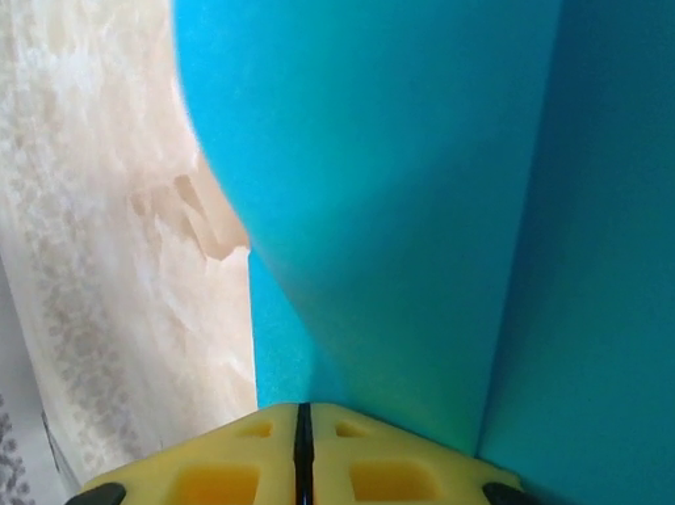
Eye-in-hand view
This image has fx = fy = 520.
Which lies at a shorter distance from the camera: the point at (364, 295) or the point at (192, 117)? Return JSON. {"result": "point at (364, 295)"}
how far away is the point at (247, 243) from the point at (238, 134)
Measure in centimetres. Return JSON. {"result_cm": 2.3}
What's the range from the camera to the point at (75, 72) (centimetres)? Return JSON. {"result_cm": 16.4}
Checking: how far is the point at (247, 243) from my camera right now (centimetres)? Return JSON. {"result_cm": 10.5}
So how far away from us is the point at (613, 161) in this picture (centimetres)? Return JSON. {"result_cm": 5.0}
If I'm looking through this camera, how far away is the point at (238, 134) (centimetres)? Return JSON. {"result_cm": 9.2}
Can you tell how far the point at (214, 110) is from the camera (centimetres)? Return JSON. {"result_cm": 9.7}
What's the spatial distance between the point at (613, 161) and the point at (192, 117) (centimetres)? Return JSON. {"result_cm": 8.3}
